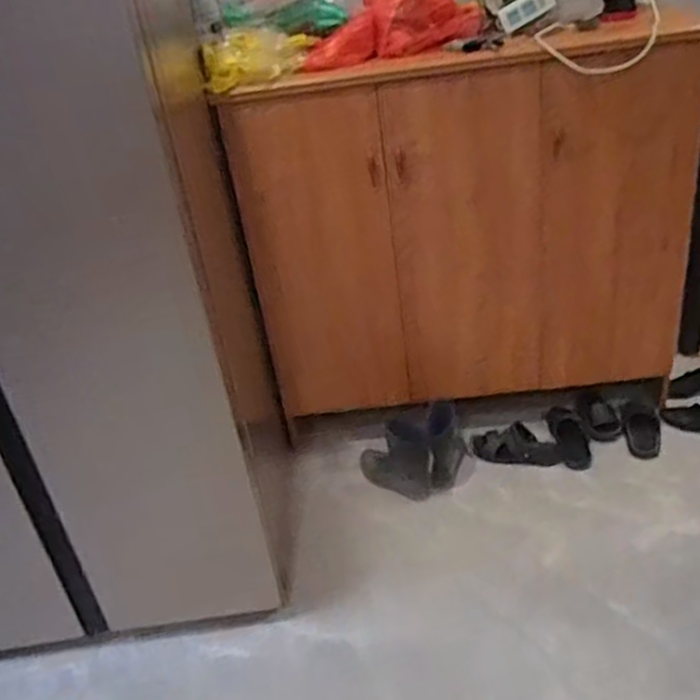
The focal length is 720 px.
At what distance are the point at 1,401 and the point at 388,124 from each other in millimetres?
1148

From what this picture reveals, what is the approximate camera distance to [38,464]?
4.960 ft

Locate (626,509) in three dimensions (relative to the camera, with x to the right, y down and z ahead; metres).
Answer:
(0.764, 0.441, 1.998)

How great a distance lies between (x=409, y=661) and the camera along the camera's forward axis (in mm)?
1698

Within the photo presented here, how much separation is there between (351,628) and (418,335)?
0.901 meters

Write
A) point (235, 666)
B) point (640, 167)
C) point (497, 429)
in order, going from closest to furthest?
point (235, 666) → point (640, 167) → point (497, 429)

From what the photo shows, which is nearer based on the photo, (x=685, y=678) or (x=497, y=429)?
(x=685, y=678)

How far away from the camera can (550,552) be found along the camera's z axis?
1.933 m

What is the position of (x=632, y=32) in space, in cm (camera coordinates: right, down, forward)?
(78.8, -88.7, 201.4)

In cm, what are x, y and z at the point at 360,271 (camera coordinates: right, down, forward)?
(3.1, -22.7, 209.0)

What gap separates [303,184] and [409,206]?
0.317 metres

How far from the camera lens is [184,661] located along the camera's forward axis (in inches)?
69.91

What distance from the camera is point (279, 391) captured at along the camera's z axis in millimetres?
2261

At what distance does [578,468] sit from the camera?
2296 mm

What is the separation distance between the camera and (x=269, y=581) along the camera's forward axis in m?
1.858

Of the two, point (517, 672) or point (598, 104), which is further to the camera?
point (598, 104)

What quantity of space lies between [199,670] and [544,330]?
141.3cm

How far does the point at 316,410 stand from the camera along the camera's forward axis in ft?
7.484

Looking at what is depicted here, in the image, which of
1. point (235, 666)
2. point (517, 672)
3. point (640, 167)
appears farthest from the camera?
point (640, 167)

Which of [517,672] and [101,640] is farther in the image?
[101,640]

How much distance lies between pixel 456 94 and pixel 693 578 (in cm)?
135.9

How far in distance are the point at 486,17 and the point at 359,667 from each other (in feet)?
5.720

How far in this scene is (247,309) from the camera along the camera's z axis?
6.812ft
